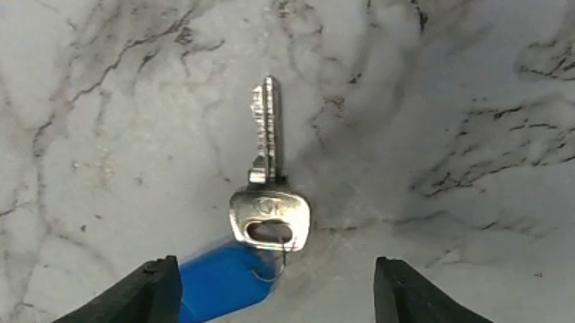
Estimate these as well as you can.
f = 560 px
On the horizontal axis of the image, the blue key seen at (230,277) is positioned relative to the gripper on the left.
Measured along the camera's axes, the move that sends the plain silver key seen at (268,216) to where the blue key seen at (230,277) is comes to 0.013 m to the left, 0.020 m down and 0.006 m forward.
